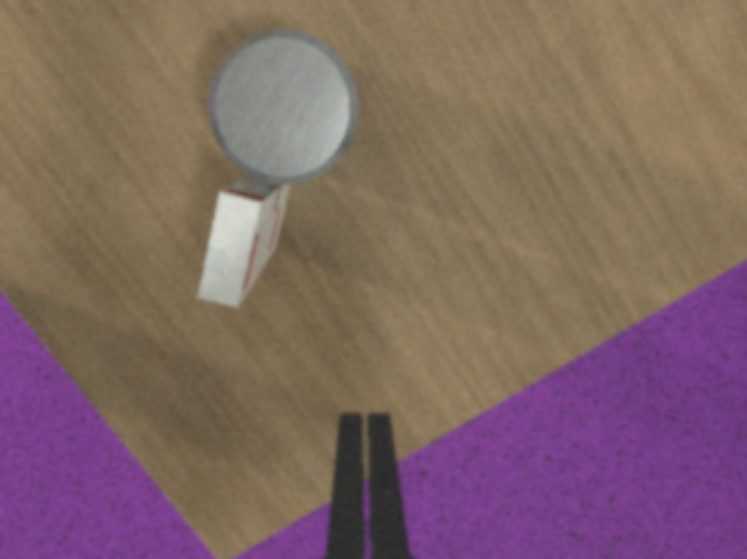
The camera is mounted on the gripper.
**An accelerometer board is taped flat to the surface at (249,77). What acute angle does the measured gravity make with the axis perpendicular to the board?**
0 deg.

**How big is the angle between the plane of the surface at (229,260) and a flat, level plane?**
0 deg.

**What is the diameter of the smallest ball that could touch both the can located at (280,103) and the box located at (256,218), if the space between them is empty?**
0.2 in.

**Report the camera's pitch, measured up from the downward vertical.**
13 deg.

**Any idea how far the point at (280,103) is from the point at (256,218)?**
2.0 in.

